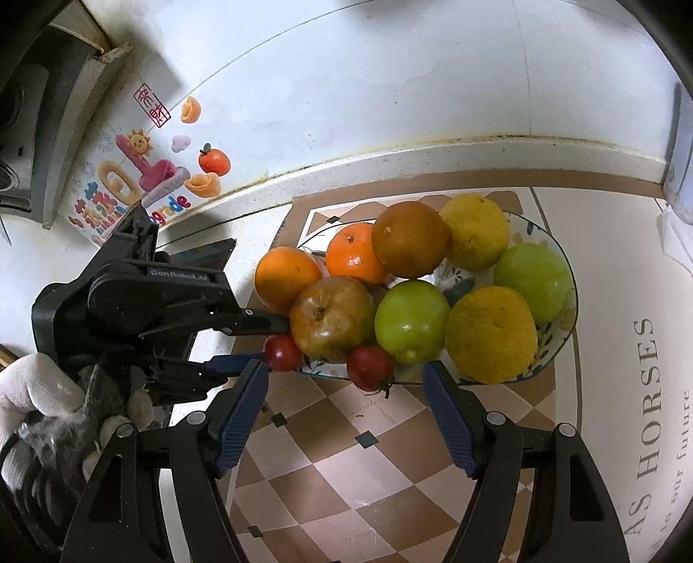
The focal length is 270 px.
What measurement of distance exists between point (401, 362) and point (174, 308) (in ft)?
0.482

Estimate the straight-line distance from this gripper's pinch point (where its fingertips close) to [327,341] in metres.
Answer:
0.044

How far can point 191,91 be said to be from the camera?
0.775ft

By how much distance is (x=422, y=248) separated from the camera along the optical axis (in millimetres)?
163

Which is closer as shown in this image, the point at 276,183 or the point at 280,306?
the point at 280,306

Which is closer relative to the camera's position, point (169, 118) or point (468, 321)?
point (468, 321)

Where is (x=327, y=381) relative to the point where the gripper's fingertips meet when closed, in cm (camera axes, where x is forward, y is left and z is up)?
(9.4, 1.6, -3.9)

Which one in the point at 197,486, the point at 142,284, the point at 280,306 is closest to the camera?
the point at 197,486

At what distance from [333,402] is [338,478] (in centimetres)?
6.5

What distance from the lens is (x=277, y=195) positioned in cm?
39.0

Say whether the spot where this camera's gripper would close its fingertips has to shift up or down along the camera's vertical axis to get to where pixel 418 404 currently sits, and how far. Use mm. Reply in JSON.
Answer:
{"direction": "down", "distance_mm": 46}

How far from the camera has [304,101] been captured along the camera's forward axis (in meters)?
0.257

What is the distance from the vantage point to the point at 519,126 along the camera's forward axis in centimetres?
22.0

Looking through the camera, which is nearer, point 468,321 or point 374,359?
point 468,321

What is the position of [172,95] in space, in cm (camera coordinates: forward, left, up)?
(23.6, 24.2, 28.0)

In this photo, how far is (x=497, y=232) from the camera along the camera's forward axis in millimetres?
170

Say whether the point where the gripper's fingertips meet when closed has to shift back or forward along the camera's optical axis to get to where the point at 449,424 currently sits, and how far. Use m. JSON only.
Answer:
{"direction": "back", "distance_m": 0.045}

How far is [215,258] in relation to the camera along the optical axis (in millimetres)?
396

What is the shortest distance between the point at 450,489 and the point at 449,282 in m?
0.168

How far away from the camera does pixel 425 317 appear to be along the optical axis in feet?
0.531

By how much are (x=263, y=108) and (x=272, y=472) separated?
402mm

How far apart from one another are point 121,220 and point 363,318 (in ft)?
1.647

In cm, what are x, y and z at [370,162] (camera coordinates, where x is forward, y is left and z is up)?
(31.4, -3.3, 16.9)

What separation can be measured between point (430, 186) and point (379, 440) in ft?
0.926

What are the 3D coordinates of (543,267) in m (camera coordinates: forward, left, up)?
(0.140, -0.130, 0.018)

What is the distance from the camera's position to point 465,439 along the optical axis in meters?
0.070

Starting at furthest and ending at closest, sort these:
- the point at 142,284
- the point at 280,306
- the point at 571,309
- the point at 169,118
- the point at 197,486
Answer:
the point at 169,118, the point at 280,306, the point at 571,309, the point at 142,284, the point at 197,486
